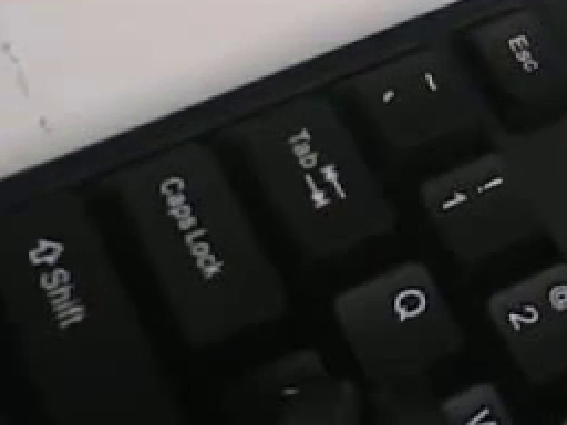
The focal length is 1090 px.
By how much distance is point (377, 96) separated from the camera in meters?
0.16

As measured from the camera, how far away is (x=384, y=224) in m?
0.15

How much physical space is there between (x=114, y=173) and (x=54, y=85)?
0.106 ft

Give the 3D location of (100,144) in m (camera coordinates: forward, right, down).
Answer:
(0.155, -0.026, -0.010)

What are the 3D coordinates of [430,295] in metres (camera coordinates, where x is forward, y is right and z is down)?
(0.146, 0.020, 0.011)

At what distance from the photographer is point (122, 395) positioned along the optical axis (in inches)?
5.42

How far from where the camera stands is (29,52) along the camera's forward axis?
17.9 centimetres

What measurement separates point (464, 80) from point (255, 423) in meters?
0.06

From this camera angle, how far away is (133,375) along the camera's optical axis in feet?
0.46

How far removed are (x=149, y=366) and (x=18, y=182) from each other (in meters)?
0.03

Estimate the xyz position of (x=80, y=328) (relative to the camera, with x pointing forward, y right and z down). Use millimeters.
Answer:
(141, -26, 15)

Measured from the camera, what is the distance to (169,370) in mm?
140

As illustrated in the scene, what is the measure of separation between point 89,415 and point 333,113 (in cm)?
5.4

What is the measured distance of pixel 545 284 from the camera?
0.483 feet

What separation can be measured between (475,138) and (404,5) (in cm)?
4.3

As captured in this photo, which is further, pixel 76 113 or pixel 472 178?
pixel 76 113

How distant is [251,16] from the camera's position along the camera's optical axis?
0.19 meters

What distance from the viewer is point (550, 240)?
15.1 centimetres

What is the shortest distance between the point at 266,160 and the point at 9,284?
1.49 inches
